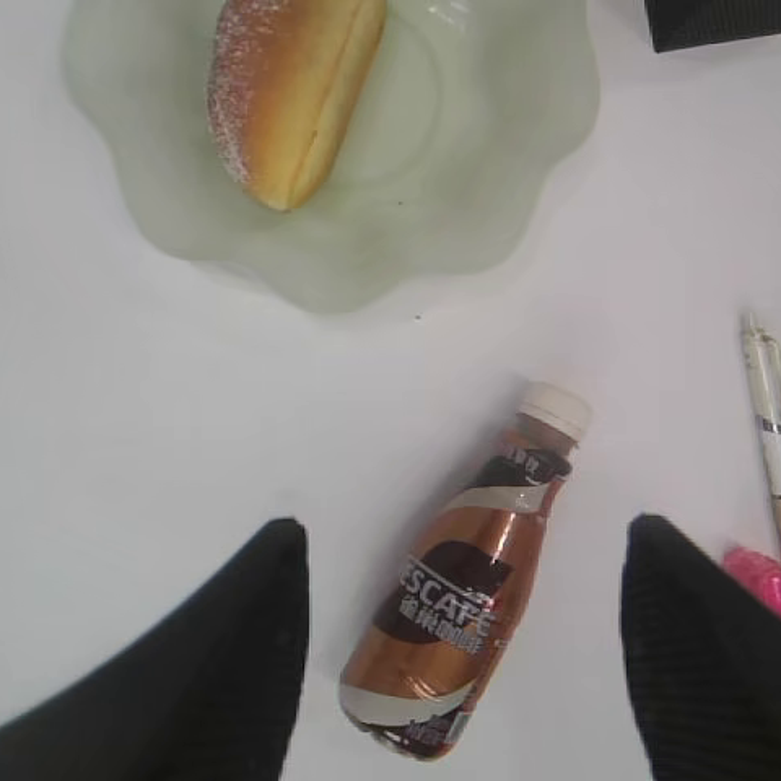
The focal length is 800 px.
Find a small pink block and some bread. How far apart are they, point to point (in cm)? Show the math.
Small pink block: at (755, 570), depth ≈ 37.9 cm
Bread: at (293, 57), depth ≈ 32.2 cm
Difference across the image ≈ 30.1 cm
Depth difference = 37.9 − 32.2 = 5.7 cm
Total distance = √(difference across the image² + depth difference²) = √(30.1² + 5.7²) = 30.6 cm
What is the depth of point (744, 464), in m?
0.404
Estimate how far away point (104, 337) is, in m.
0.366
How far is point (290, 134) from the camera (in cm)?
32.6
